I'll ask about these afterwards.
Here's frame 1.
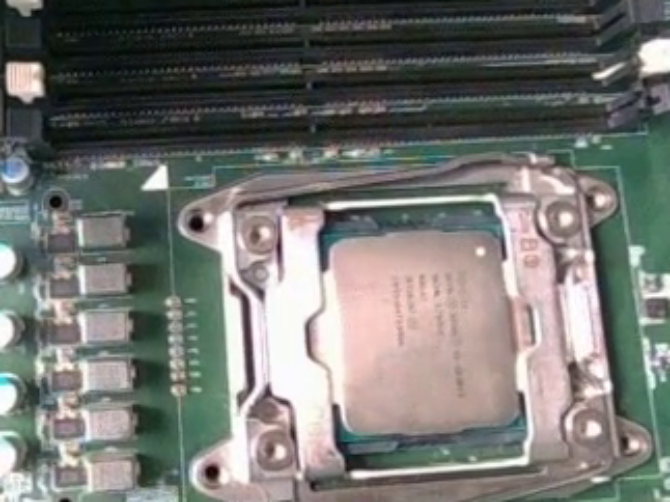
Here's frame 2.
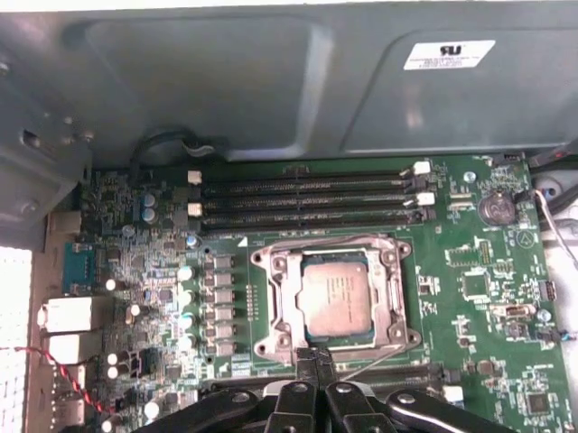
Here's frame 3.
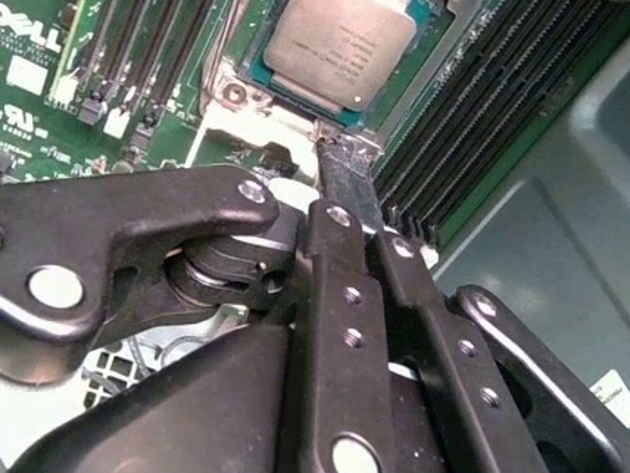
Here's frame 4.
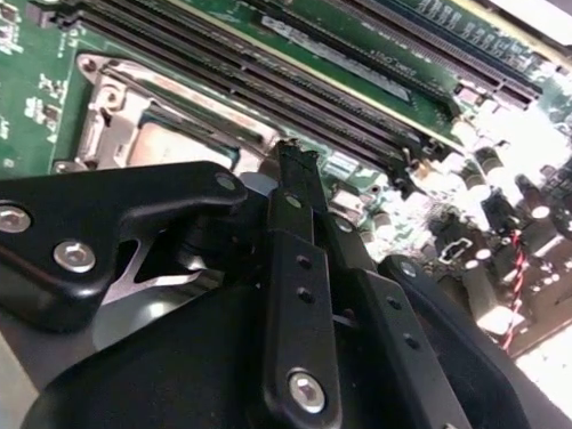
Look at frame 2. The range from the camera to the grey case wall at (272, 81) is 6 inches.
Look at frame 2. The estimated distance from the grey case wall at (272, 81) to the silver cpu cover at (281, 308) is 5 inches.
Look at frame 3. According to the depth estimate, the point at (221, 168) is 4 inches from the camera.
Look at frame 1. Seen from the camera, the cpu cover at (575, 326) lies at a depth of 8 inches.
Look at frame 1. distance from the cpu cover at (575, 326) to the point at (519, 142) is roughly 2 inches
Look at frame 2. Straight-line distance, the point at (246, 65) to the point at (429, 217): 6 inches.
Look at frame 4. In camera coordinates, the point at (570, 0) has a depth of 3 inches.
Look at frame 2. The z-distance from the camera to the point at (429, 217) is 9 inches.
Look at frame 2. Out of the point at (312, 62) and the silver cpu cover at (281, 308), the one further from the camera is the silver cpu cover at (281, 308).
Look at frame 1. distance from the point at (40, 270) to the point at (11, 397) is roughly 1 inch
